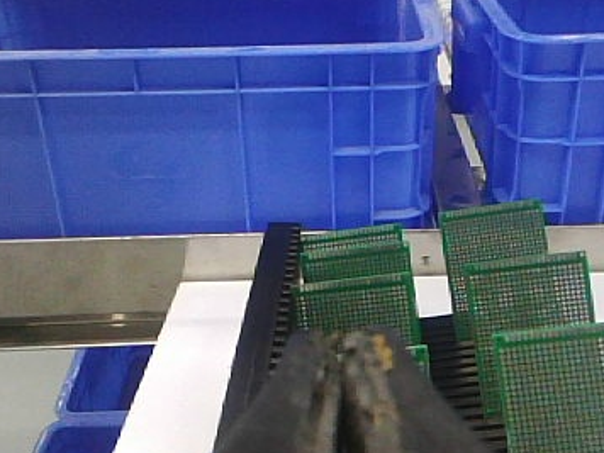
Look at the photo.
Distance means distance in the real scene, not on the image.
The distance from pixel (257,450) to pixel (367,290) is 12.7 in.
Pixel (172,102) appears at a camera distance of 22.7 in.
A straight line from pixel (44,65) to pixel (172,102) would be 3.4 in long.
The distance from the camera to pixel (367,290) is 16.1 in.
